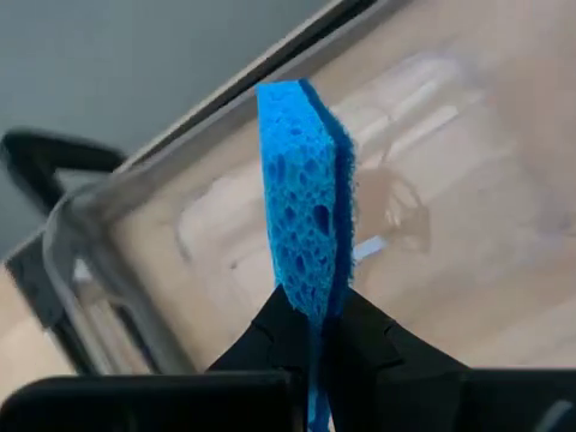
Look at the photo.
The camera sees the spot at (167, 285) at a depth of 281 millimetres.
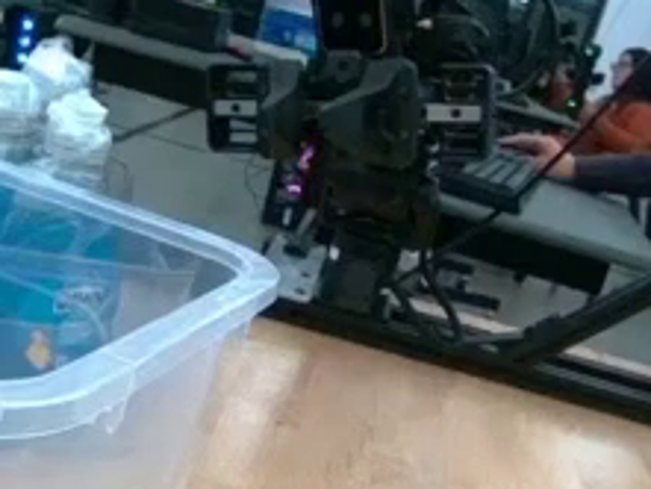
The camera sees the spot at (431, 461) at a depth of 579 millimetres.
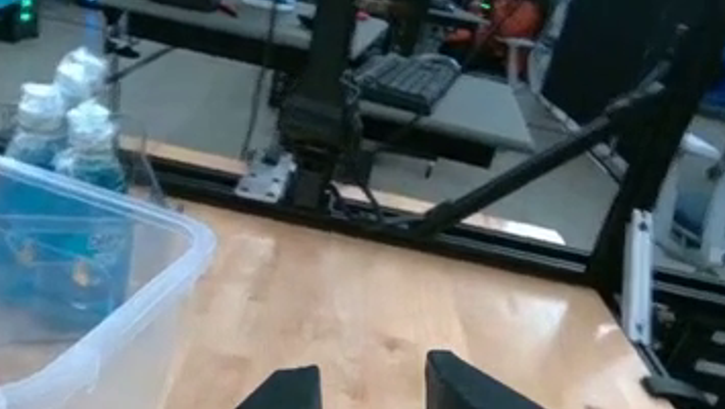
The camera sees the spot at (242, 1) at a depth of 1283 millimetres.
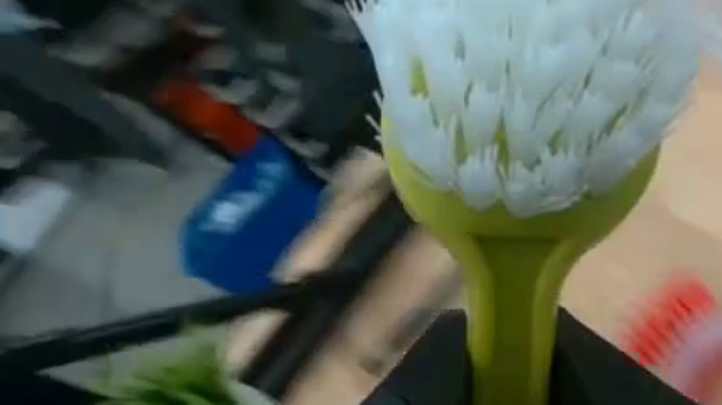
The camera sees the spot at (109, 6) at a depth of 255 millimetres.
